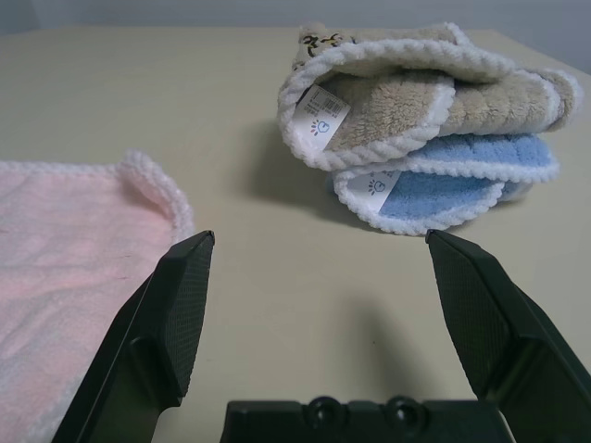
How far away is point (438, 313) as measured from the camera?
0.536 ft

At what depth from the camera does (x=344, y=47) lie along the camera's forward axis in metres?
0.165

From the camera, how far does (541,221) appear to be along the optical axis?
0.220 metres

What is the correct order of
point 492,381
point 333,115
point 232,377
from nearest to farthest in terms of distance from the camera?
1. point 492,381
2. point 232,377
3. point 333,115

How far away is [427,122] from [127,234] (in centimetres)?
16.0

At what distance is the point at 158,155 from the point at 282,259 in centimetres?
14.9

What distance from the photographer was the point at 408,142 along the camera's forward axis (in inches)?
6.58

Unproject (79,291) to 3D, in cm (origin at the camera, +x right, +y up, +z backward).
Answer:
(-9.6, -3.1, -15.9)

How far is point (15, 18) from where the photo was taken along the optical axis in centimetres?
67.9

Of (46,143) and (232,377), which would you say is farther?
(46,143)

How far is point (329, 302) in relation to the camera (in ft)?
0.551

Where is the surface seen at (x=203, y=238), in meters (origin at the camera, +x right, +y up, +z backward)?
(-0.029, -0.005, -0.115)

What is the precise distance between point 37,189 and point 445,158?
0.240 m

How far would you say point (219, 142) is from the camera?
0.299 m

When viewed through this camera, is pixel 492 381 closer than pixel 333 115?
Yes

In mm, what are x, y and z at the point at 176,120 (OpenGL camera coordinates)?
(-110, 92, -333)

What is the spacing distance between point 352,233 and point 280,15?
634mm

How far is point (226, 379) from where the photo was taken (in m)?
0.137

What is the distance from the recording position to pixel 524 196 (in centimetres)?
24.0

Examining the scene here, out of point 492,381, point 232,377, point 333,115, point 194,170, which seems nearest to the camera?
point 492,381

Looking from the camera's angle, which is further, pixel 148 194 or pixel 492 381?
pixel 148 194

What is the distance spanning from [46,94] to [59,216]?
0.255 metres

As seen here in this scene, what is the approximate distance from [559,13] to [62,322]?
2.928 feet
